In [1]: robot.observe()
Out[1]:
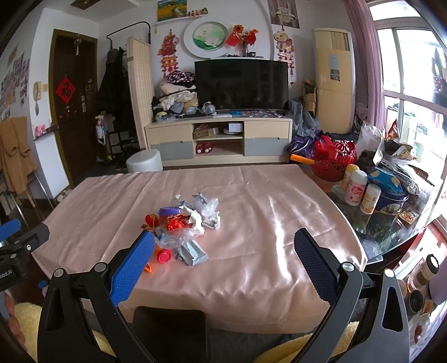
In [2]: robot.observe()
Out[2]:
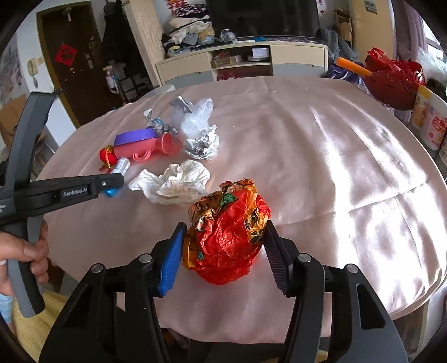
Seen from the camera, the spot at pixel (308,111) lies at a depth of 0.227 metres.
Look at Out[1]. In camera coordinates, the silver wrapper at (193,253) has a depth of 0.316 metres.
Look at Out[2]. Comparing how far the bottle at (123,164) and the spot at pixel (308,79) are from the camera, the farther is the spot at pixel (308,79).
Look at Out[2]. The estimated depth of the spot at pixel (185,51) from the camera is 1.198 metres.
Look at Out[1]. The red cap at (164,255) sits 0.301 metres from the camera.
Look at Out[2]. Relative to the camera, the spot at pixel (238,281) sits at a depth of 0.101 metres.
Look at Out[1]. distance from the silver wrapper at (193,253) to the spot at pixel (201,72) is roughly 1.904 metres
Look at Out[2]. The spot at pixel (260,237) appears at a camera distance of 0.101 metres.
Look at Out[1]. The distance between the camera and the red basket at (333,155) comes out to 0.528 metres.
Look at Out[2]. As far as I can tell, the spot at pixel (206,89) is 0.385 metres from the camera.
